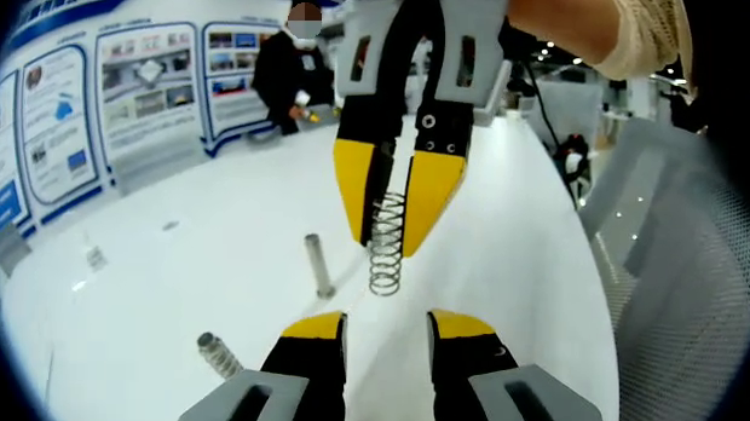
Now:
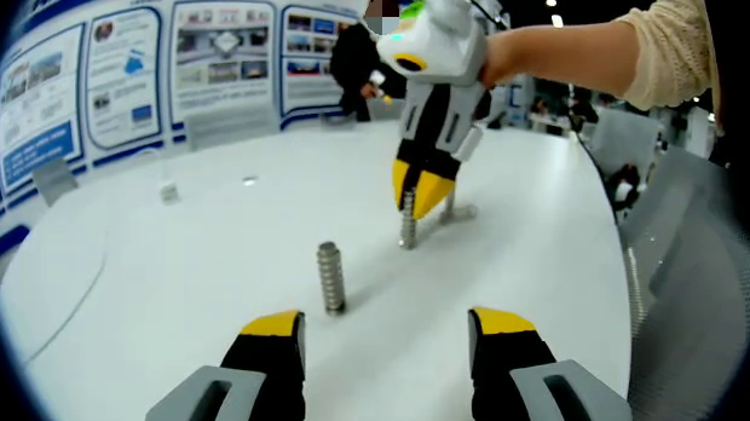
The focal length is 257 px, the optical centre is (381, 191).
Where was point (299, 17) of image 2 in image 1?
[220, 34]
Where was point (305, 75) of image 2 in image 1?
[231, 94]
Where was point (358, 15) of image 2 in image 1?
[280, 23]
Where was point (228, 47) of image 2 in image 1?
[151, 77]
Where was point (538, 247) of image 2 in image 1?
[492, 260]
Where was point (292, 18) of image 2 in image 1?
[213, 36]
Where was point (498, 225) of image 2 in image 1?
[440, 240]
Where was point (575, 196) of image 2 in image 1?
[525, 181]
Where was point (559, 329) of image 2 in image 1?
hidden
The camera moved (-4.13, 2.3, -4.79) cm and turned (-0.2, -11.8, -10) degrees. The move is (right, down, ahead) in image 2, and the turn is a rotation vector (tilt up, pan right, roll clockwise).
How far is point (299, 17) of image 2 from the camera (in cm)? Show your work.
In image 1: (220, 34)
Lens distortion: too large to triangulate
Depth by eye: about 190.4 cm
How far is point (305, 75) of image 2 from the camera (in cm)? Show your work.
In image 1: (231, 94)
Lens distortion: too large to triangulate
Depth by eye: about 216.9 cm
